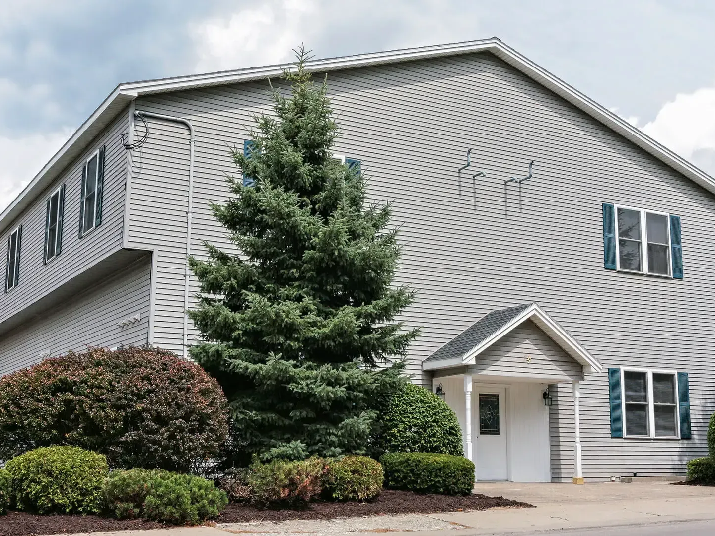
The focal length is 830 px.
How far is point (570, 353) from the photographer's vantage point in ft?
60.4

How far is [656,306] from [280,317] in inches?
506

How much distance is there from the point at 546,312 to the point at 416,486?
6928 mm

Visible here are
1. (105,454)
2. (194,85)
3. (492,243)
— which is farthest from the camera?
(492,243)

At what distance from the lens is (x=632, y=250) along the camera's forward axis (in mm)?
22224

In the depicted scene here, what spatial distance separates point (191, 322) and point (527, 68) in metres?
11.2

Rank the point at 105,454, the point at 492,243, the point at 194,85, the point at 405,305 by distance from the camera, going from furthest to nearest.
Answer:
the point at 492,243, the point at 194,85, the point at 405,305, the point at 105,454

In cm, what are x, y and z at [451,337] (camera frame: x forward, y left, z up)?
(1928, -218, -161)

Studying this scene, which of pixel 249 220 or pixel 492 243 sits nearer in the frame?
pixel 249 220

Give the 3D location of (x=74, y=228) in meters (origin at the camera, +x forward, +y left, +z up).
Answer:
(19.77, 6.69, 0.93)

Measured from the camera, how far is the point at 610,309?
70.4 feet

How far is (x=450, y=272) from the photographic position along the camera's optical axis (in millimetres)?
19674

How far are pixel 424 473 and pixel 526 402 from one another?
662 centimetres

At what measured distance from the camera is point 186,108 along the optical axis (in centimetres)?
1726

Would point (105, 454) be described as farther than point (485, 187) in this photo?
No

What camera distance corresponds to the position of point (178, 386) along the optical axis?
40.0 feet

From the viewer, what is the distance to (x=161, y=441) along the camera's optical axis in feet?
39.0

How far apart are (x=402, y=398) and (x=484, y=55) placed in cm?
1042

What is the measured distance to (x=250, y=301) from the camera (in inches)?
533

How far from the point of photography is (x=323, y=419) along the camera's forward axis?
13.7 m

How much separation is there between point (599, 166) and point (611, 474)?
8.06 meters

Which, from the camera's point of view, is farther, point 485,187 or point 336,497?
point 485,187

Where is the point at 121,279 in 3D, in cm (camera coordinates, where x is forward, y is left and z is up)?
(1817, 513, -25)
